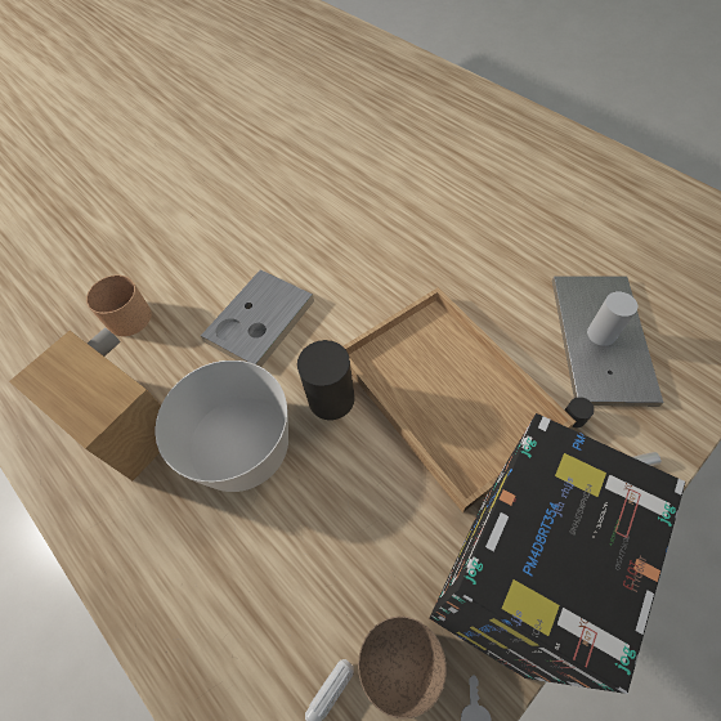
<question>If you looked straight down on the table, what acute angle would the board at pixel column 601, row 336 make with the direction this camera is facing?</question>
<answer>Roughly 7 degrees</answer>
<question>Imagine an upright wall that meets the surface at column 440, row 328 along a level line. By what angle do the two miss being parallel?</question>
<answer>Roughly 90 degrees</answer>
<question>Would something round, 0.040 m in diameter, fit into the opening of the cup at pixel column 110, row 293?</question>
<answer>Yes</answer>
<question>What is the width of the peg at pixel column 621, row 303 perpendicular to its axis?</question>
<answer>Roughly 0.035 m</answer>
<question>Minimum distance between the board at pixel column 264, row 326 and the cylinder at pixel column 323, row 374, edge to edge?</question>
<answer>Roughly 0.074 m</answer>
